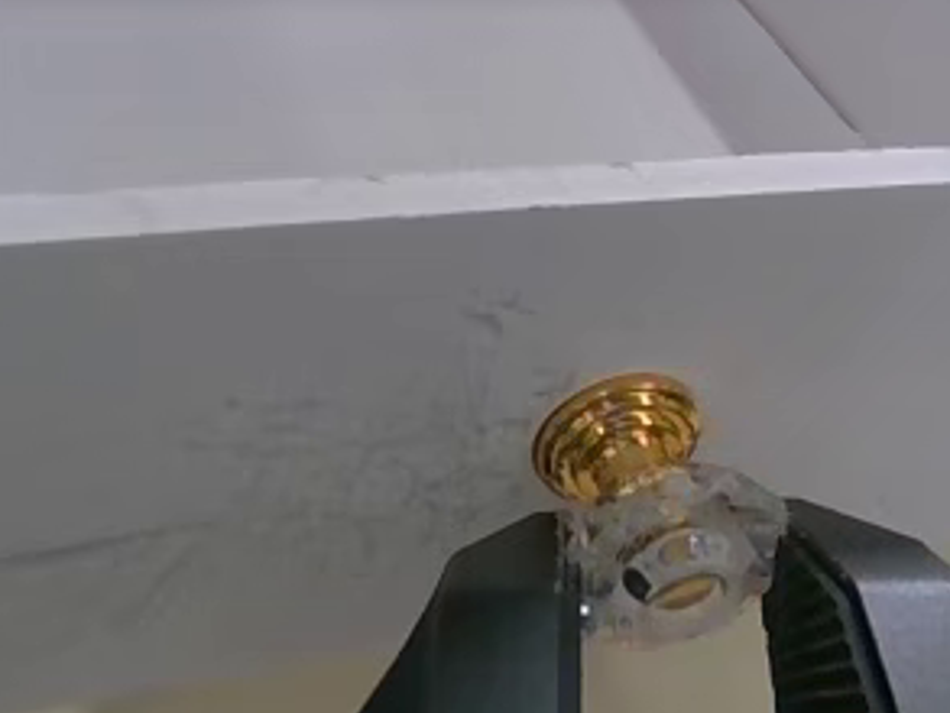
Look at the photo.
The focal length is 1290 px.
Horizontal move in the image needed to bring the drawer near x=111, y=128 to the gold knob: right.
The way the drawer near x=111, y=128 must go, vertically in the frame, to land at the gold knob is down.
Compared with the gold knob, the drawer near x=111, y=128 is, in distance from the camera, farther.
